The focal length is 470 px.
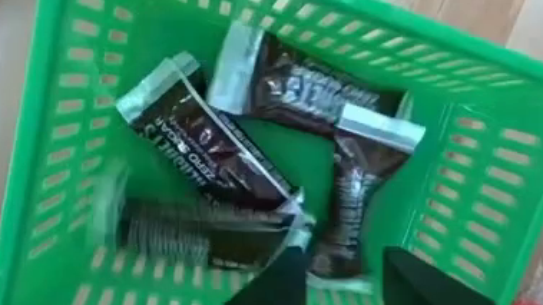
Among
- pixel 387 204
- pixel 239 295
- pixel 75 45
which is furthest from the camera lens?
pixel 387 204

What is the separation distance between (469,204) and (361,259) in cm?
4.6

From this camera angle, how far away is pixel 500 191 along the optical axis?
0.154 meters

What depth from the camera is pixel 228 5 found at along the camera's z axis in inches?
5.60

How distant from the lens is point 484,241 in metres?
0.155

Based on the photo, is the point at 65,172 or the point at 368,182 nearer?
the point at 65,172

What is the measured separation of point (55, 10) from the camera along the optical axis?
11.0 cm

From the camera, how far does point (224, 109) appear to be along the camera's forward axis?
0.531ft

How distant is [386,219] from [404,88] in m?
0.055

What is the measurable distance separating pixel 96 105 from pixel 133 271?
0.059m

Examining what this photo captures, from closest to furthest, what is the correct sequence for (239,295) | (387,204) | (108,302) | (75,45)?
(239,295) < (75,45) < (108,302) < (387,204)

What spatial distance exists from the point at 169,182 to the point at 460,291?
0.121m

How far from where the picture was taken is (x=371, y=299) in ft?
0.619

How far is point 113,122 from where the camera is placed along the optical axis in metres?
0.164

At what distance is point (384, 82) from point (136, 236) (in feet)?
0.359

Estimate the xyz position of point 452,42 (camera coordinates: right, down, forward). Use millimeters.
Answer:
(48, -29, 123)

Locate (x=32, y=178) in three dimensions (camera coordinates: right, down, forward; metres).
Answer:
(-0.059, 0.007, 0.118)

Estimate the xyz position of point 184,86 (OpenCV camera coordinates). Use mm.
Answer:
(-29, -22, 160)

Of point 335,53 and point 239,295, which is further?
point 335,53

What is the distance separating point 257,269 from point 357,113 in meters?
0.070

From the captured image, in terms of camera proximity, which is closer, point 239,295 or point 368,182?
point 239,295

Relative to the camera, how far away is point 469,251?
161 millimetres

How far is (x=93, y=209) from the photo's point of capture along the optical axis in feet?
0.535
